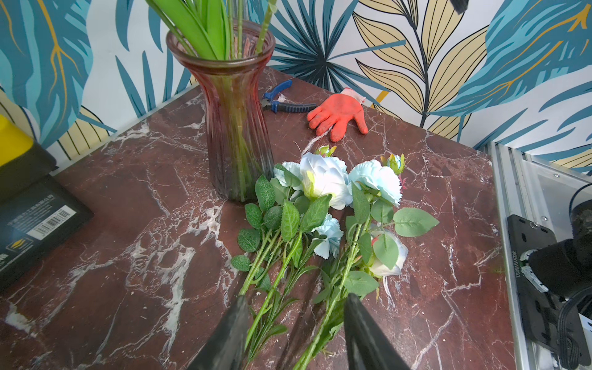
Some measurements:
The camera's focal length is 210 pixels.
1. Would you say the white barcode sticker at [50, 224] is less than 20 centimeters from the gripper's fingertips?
no
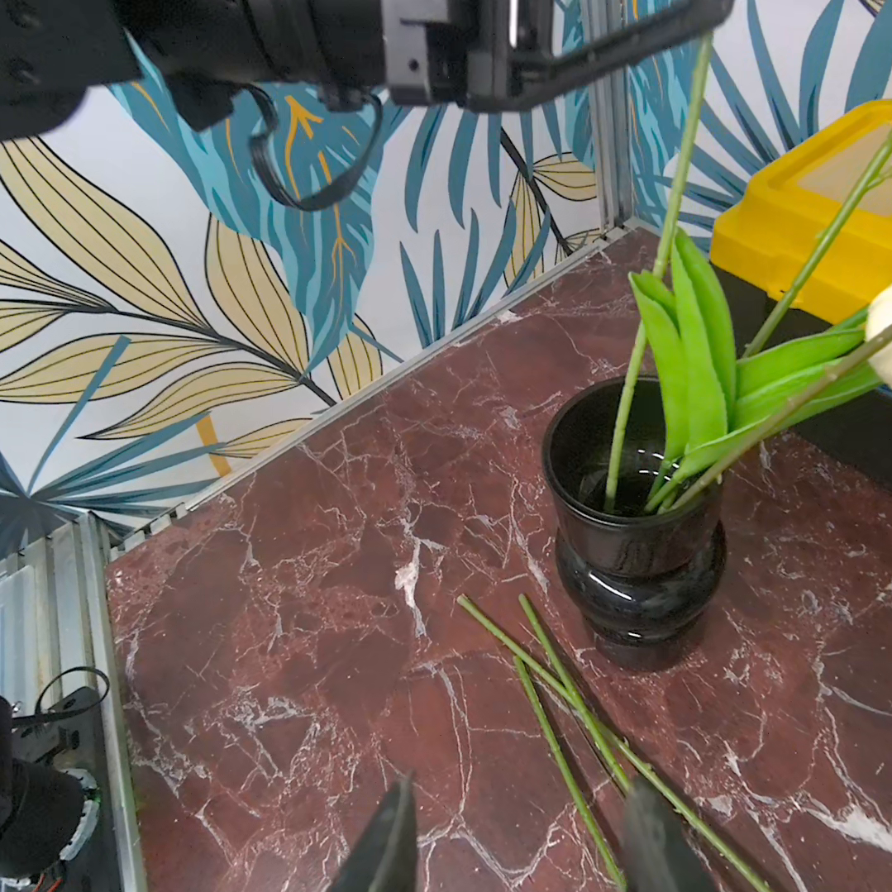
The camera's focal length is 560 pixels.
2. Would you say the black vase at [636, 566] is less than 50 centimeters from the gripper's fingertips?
yes
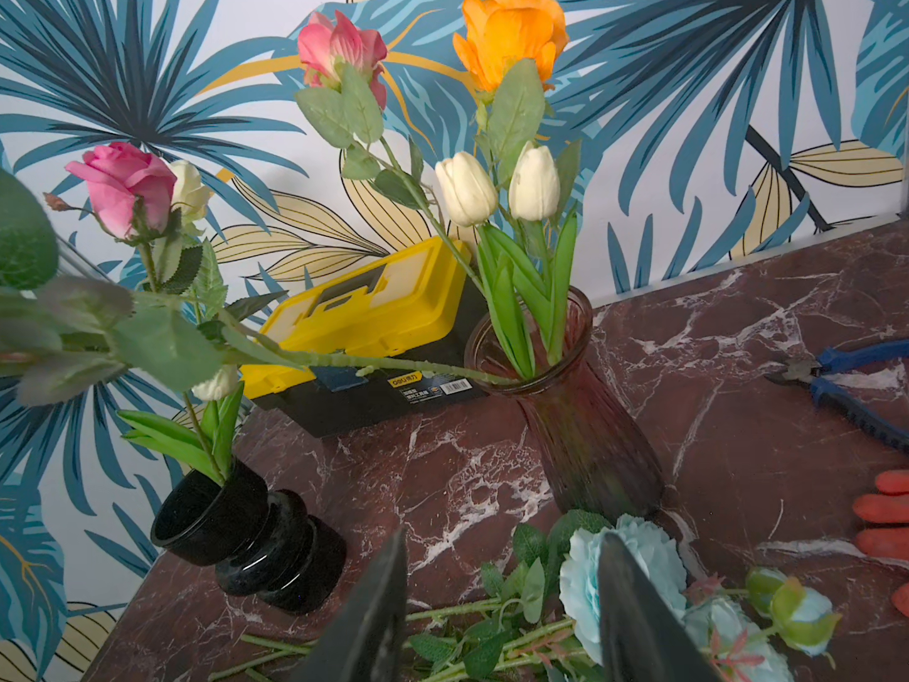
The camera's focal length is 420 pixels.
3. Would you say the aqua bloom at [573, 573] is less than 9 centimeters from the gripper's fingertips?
no
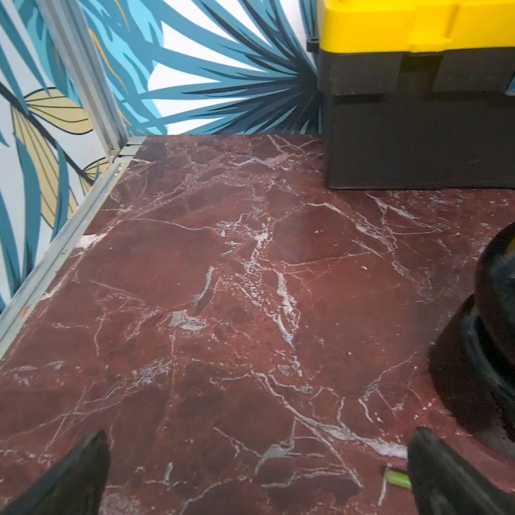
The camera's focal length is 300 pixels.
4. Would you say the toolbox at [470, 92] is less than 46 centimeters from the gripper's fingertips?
yes
